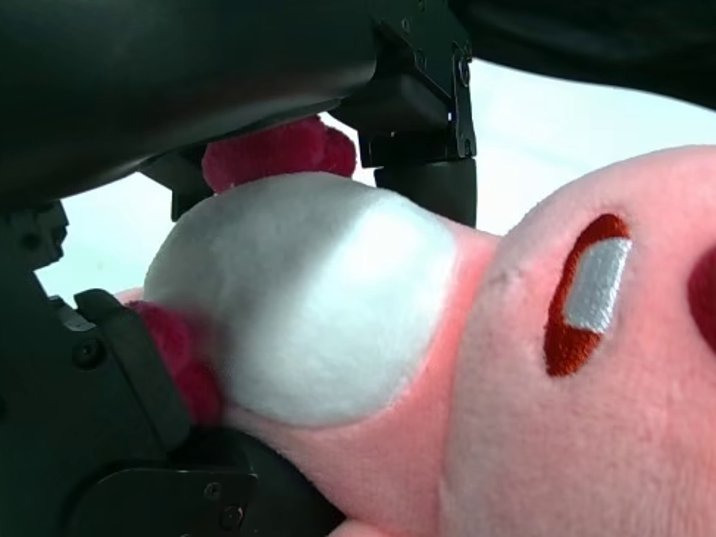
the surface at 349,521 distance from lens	10 centimeters
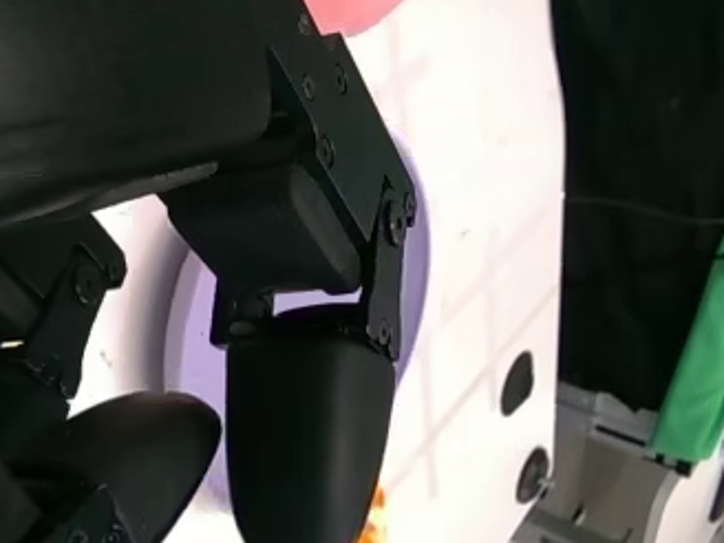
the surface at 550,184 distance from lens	69 centimeters
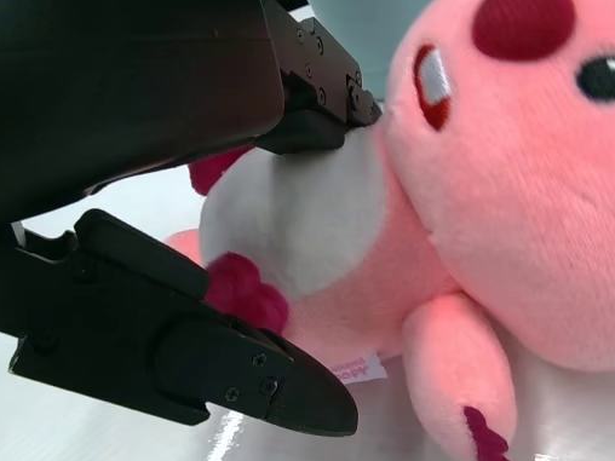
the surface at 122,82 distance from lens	7 centimeters
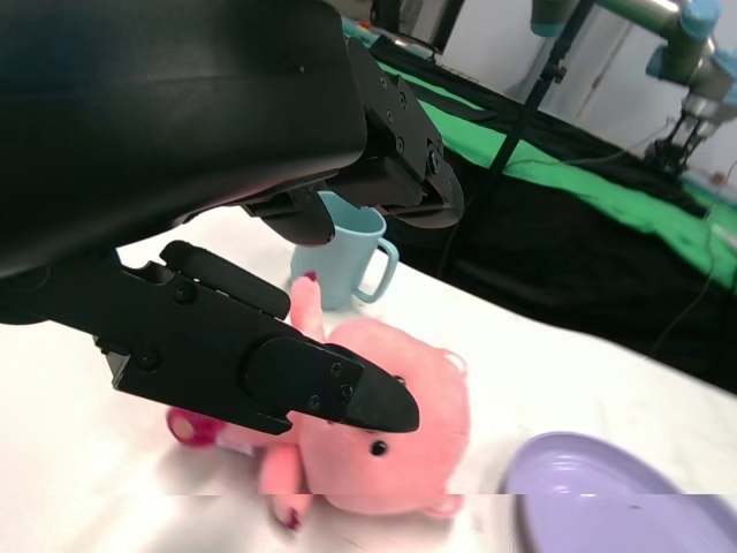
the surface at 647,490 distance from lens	39 centimeters
